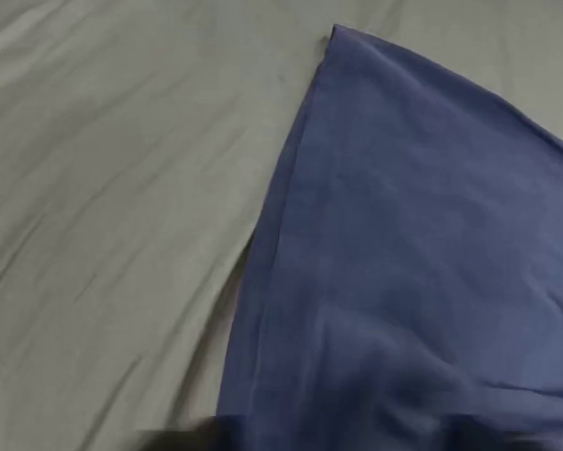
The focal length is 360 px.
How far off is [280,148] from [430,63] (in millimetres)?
143

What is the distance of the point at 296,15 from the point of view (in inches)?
9.84

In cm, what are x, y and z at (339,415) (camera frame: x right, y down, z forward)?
(2.3, 8.2, 14.0)

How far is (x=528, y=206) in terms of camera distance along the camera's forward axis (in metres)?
0.211

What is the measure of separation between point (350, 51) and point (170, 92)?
4.84 inches

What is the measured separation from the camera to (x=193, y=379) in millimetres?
142

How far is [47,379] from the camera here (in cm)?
13.0

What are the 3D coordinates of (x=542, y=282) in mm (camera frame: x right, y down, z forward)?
(168, 33, 189)

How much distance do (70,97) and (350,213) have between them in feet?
0.586

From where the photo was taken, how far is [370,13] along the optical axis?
0.271 m

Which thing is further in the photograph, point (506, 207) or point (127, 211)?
point (506, 207)

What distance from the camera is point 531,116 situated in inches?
10.62

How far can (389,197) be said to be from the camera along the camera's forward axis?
0.627ft

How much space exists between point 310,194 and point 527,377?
0.161 m

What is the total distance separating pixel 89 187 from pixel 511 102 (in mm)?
328

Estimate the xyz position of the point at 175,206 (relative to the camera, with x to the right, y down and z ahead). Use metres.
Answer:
(-0.051, -0.010, 0.173)

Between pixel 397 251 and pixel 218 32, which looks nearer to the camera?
pixel 397 251

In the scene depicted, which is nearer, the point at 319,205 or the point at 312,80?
the point at 319,205

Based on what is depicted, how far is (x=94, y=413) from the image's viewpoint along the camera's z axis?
0.128m

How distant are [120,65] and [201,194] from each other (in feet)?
0.360

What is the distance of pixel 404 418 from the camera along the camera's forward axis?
0.141 m
